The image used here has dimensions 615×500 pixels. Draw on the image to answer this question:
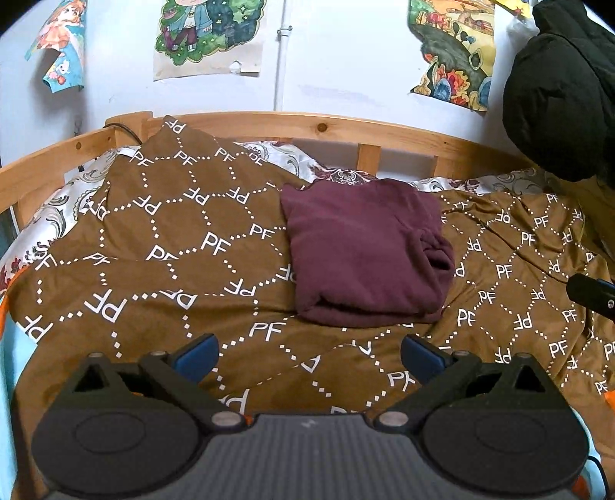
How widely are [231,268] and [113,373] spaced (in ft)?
0.824

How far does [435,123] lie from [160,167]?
60.9 centimetres

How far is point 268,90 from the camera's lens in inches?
21.03

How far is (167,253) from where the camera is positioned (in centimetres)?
29.3

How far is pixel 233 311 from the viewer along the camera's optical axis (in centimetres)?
27.8

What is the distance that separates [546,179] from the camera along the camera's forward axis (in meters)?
0.476

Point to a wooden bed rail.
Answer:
(292,124)

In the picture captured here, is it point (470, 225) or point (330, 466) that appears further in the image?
point (470, 225)

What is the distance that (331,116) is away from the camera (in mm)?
526

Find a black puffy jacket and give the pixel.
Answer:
(560, 96)

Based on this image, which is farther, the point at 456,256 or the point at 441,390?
the point at 456,256

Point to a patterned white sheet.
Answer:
[58, 207]

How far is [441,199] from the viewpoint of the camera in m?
0.488

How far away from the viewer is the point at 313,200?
0.406 meters

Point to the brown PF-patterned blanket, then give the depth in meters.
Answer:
(185, 245), 0.309 meters

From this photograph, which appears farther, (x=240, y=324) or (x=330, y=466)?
(x=240, y=324)

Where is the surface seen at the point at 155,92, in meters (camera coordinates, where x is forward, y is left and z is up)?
(0.489, 0.359, 0.396)

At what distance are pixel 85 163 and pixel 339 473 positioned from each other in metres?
0.576

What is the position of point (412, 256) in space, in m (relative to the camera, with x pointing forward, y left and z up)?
(0.316, -0.114, 0.012)

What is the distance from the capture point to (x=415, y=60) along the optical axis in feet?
1.677

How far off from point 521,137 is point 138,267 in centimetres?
61.6

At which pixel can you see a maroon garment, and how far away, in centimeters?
(364, 250), 31.1 centimeters
